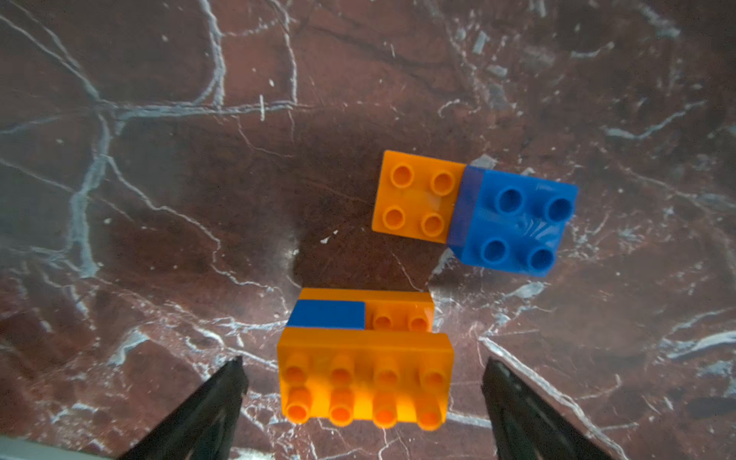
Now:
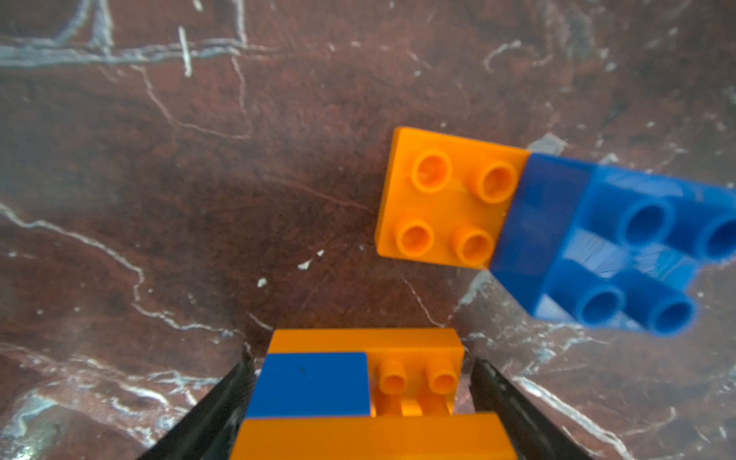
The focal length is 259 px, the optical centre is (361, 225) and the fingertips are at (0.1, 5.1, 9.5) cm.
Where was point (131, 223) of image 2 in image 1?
[218, 209]
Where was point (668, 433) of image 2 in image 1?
[619, 401]
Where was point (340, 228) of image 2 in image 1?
[349, 215]
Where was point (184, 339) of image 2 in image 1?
[241, 292]
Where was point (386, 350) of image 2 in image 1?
[378, 301]
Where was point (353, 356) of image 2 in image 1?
[355, 303]
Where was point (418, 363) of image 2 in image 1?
[401, 312]
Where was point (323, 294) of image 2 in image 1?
[336, 263]
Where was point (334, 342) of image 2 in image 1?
[343, 295]
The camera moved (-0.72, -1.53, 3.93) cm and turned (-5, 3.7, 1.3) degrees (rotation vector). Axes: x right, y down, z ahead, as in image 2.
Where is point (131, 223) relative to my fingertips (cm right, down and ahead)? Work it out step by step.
Match in image 1: (218, 209)
Lens distortion: small
Corrected for the turn = (218, 209) rotated by (5, -3.7, -1.3) degrees = (193, 189)
Parallax in x = 193 - 131 = 62 px
Pixels from centre = 193 - 361 = -168 px
Depth = (focal length * move right - pixels from centre * move ahead) / parallax = (259 * (-0.72) - (-168) * 3.93) / 62 = (-186.48 - (-660.24)) / 62 = 473.76 / 62 = 7.6 cm
Right of the camera = (x - centre x) * depth / focal length = (131 - 361) * 7.6 / 259 = -6.7 cm
Down from the camera = (y - centre y) * depth / focal length = (223 - 225) * 7.6 / 259 = -0.1 cm
From the fingertips = (right, down, depth) - fingertips = (-6.7, -0.1, 7.6) - (0.1, 5.1, 9.5) = (-6.8, -5.2, -1.9) cm
Between the fingers? no
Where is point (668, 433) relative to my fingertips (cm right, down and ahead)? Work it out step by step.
Match in image 1: (619, 401)
Lens distortion: small
Corrected for the turn = (619, 401) rotated by (5, -3.7, -1.3) degrees = (579, 356)
Parallax in x = 579 - 668 = -89 px
Pixels from centre = 579 - 361 = 218 px
Depth = (focal length * move right - pixels from centre * move ahead) / parallax = (259 * (-0.72) - 218 * 3.93) / (-89) = (-186.48 - 856.74) / (-89) = -1043.22 / (-89) = 11.7 cm
Right of the camera ~ 13.9 cm
Down from the camera ~ 8.8 cm
From the fingertips = (right, down, depth) - fingertips = (13.9, 8.8, 11.7) - (0.1, 5.1, 9.5) = (13.8, 3.7, 2.2) cm
Between the fingers? no
